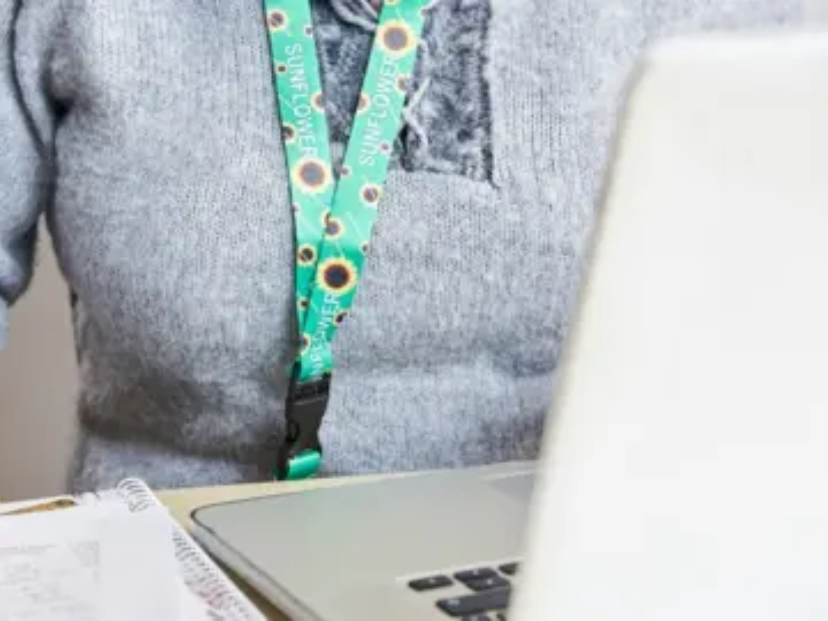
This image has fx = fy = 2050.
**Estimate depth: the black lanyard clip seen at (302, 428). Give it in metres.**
0.902

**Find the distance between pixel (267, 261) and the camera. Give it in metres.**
0.894

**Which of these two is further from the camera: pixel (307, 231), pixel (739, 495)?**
pixel (307, 231)

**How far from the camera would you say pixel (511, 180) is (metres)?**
0.910

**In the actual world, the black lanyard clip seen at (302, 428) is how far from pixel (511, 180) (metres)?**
0.144

